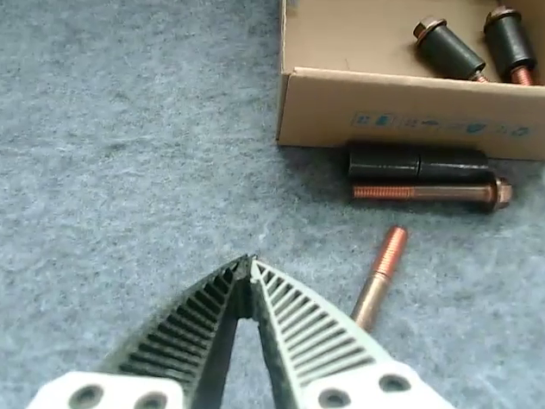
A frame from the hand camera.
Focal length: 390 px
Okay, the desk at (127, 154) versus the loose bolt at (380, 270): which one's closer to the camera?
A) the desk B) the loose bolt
B)
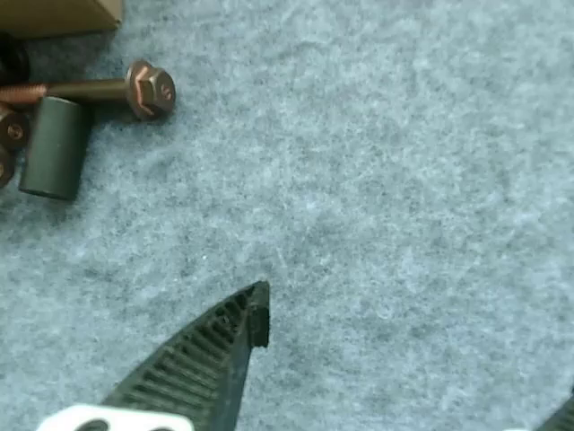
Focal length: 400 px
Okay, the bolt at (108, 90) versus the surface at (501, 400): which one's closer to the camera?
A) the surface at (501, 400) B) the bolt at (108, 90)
A)
